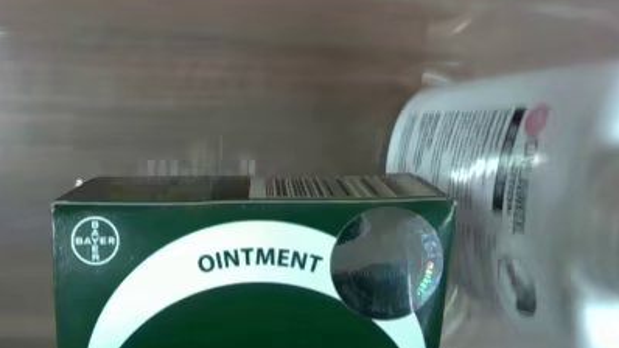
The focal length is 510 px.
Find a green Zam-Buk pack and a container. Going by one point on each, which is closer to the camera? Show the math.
Green Zam-Buk pack: at (249, 286), depth ≈ 7.8 cm
Container: at (25, 52), depth ≈ 17.6 cm
Compare the depths: 7.8 < 17.6
Closer: green Zam-Buk pack
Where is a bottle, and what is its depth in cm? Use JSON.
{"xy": [616, 212], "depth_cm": 8.5}
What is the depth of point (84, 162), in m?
0.18
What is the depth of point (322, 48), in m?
0.18
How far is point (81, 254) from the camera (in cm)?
7.6
